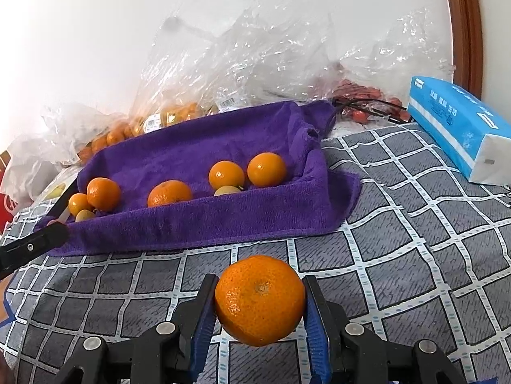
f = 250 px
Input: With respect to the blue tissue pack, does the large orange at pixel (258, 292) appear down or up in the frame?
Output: down
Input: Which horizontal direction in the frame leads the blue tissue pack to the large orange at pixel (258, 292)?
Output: left
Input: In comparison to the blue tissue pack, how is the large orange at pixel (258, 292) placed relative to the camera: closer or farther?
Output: closer
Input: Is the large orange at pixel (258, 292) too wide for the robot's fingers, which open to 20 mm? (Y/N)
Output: Y
